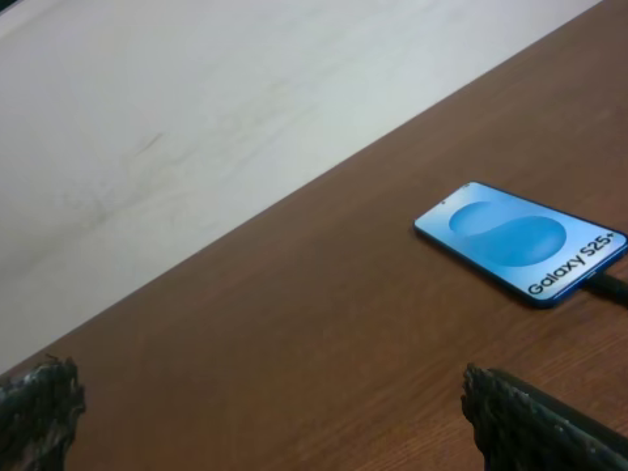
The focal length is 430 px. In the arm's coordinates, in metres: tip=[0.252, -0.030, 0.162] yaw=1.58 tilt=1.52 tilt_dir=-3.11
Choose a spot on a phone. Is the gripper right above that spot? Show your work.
Phone: at (535, 247)
Going straight down, the gripper lands: below the picture
Offset right in the picture ≈ 0.120 m
Offset up in the picture ≈ 0.198 m
Picture right, in the arm's axes = (cos(yaw), sin(yaw)) = (cos(1.58), sin(1.58)) = (-0.009, 1.000)
Picture up, in the arm's axes = (-sin(yaw), cos(yaw)) = (-1.000, -0.009)
Move = offset right × picture right + offset up × picture up = 0.120 × (-0.009, 1.000) + 0.198 × (-1.000, -0.009) = (-0.199, 0.118) m
Goal = tip + move = (0.252, -0.030) + (-0.199, 0.118) = (0.053, 0.088) m
Distance to move = √((-0.199)² + 0.118²) = 0.231 m
Lined up (within 0.02 m)? 0.231 ≥ 0.02, so no
